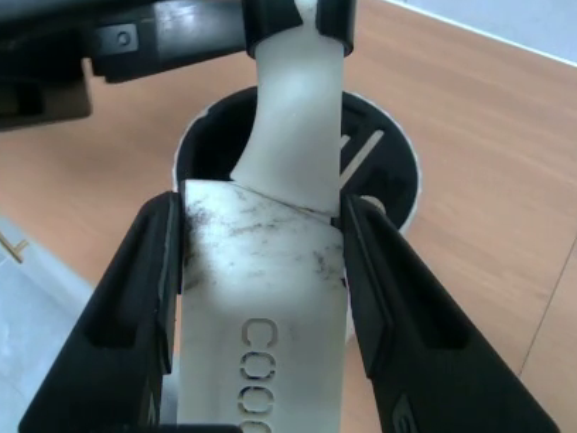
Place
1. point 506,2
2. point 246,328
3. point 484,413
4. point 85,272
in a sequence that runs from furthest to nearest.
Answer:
point 506,2 > point 85,272 > point 246,328 > point 484,413

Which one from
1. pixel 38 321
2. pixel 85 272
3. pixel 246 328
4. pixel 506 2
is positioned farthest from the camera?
pixel 38 321

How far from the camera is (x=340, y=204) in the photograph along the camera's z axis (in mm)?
130

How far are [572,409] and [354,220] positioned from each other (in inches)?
16.04

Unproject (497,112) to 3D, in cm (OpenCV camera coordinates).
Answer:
(25.4, -12.9, 61.4)

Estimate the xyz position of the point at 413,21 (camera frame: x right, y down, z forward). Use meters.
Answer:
(0.179, -0.284, 0.709)

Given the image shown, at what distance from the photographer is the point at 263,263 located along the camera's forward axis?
12.4 cm

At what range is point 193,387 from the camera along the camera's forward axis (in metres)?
0.122

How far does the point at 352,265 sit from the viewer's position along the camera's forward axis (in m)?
0.118

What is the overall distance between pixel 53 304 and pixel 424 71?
1.151m

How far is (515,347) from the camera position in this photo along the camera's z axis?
44.9cm

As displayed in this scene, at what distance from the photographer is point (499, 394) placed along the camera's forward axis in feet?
0.253

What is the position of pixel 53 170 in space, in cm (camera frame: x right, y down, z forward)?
(-28.2, -5.5, 52.4)

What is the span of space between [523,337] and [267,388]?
0.401m

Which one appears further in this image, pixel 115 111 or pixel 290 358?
pixel 115 111

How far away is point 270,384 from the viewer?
4.94 inches

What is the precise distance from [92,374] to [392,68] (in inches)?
25.31

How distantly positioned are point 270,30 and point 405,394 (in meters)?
0.090

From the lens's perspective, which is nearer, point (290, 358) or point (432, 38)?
point (290, 358)

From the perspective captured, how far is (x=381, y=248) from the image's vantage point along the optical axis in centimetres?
11.2

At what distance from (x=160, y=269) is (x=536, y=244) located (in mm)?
500

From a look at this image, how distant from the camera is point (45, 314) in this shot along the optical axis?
125.3 centimetres
